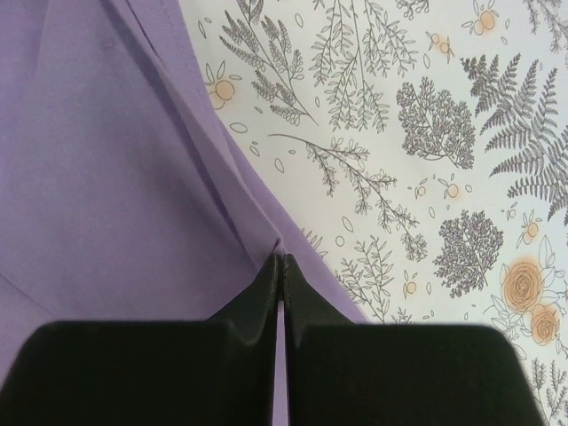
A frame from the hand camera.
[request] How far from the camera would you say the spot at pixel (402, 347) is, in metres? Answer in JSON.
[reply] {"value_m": 0.032}
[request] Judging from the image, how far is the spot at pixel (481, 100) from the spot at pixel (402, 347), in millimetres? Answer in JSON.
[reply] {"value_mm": 261}
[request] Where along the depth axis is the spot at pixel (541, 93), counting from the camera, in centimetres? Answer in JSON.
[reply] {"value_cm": 25.7}
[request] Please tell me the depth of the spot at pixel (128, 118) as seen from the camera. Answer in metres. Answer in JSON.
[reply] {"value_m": 0.170}
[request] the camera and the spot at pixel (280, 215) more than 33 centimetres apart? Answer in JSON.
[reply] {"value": false}
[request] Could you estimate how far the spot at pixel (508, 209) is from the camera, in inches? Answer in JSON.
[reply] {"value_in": 10.0}
